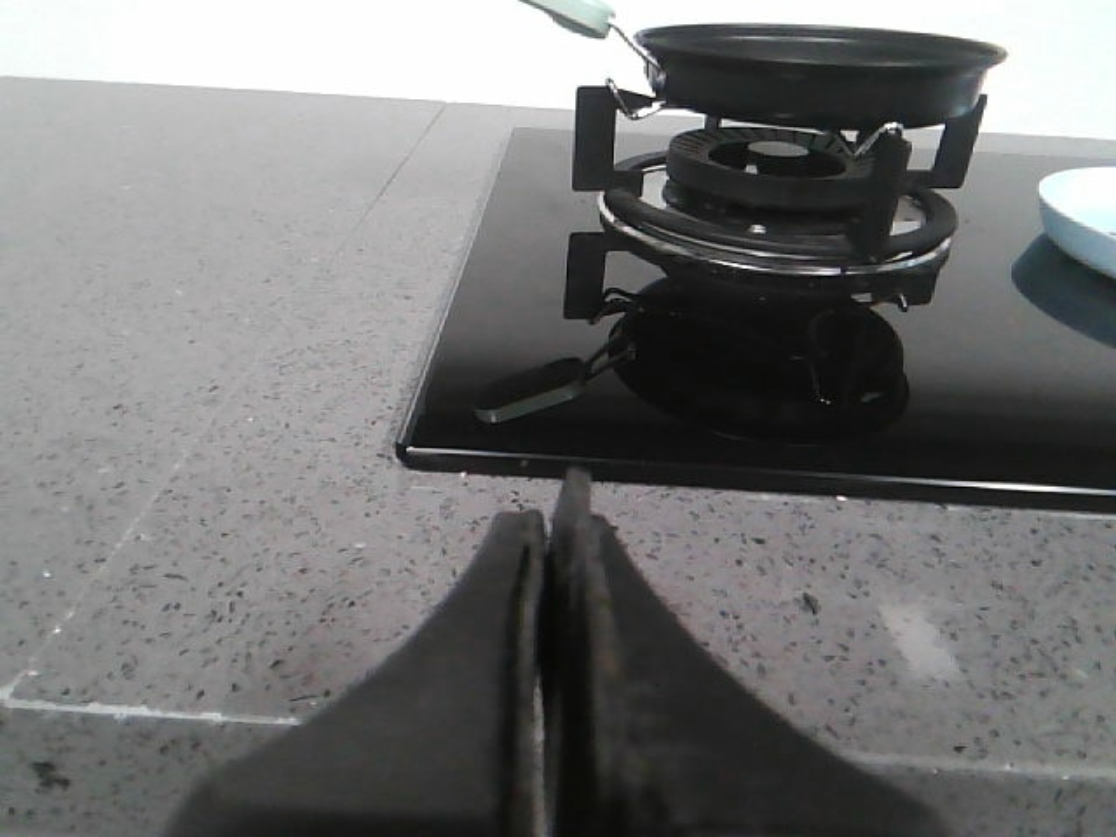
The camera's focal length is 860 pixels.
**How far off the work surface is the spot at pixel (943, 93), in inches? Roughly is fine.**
3 in.

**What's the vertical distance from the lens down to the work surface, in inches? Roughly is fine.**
6 in.

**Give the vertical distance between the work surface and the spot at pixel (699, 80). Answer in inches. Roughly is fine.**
3 in.

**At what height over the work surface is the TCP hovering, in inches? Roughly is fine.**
2 in.

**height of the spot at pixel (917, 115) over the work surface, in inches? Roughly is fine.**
3 in.

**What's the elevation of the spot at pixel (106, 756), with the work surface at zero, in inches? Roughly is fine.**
0 in.

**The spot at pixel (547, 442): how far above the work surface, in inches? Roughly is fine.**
0 in.

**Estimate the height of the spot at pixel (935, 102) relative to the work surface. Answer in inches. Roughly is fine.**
3 in.

